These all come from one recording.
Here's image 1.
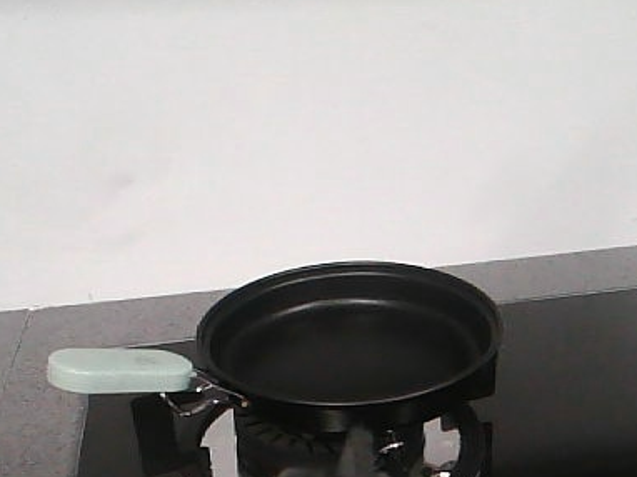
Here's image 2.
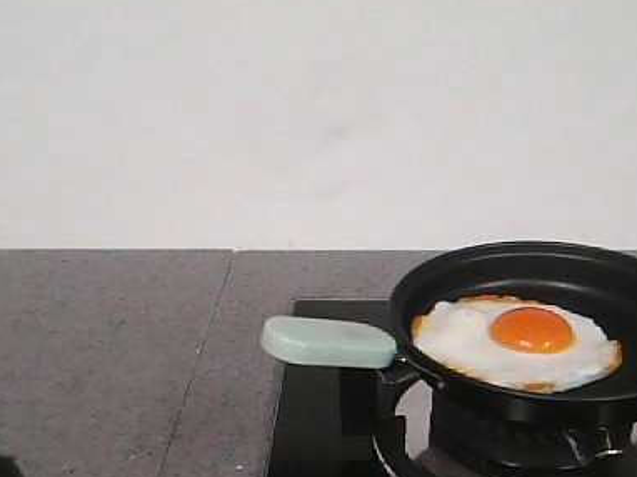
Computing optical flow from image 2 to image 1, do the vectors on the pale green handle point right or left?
Left
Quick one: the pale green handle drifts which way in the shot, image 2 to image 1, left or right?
Left
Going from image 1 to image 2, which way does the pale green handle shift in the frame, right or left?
Right
